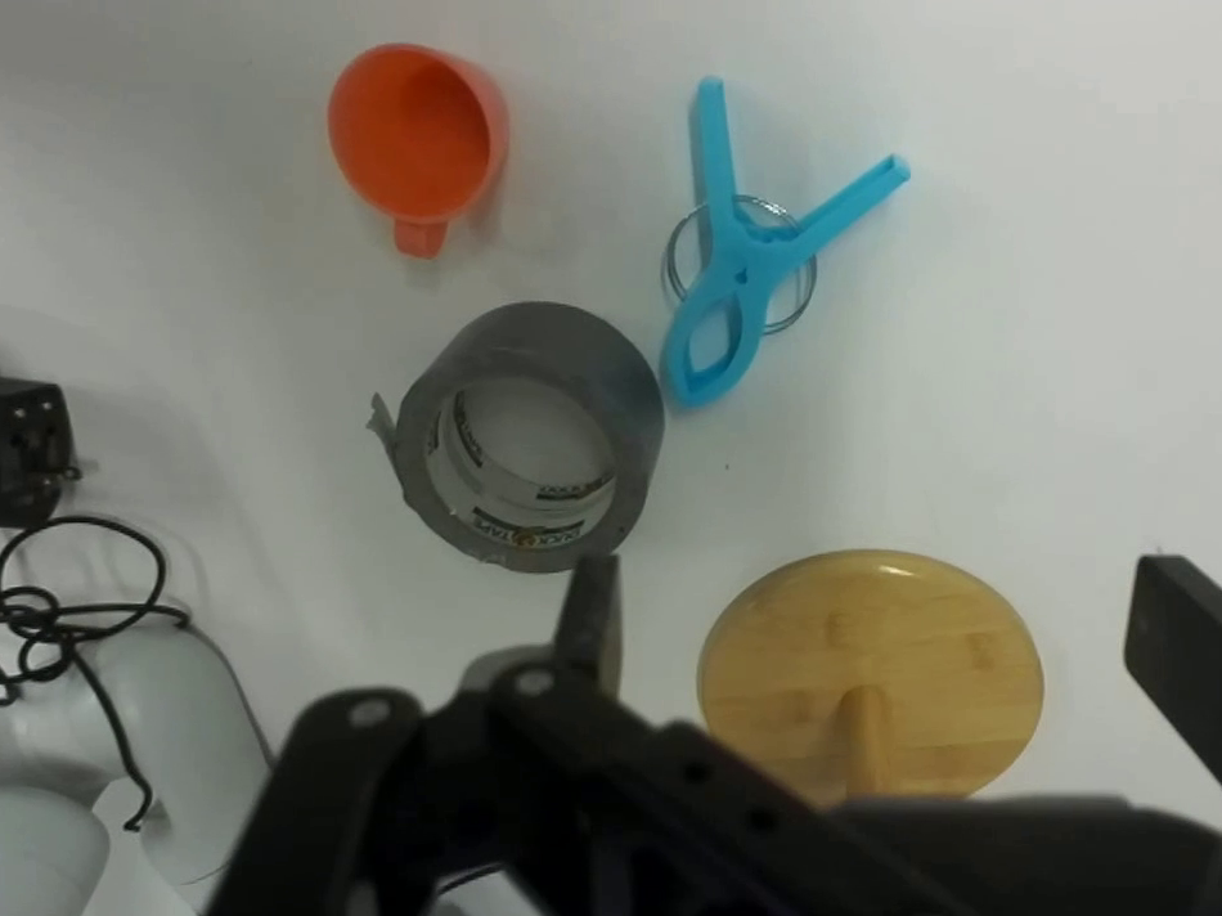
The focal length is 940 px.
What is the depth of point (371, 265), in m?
0.383
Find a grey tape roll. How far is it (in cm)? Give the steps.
Pixel: (515, 522)
Edge pixels: (428, 526), (642, 356)
Size in pixels = sqrt((642 - 428)^2 + (526 - 356)^2) = 273 px
Physical size: about 11.0 cm
Distance from the camera = focal length * physical size / size in pixels = 940 * 11.0 / 273 = 37.9 cm
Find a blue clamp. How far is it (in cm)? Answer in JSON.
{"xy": [762, 252], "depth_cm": 34.4}
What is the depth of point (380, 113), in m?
0.323
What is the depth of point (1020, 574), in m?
0.423
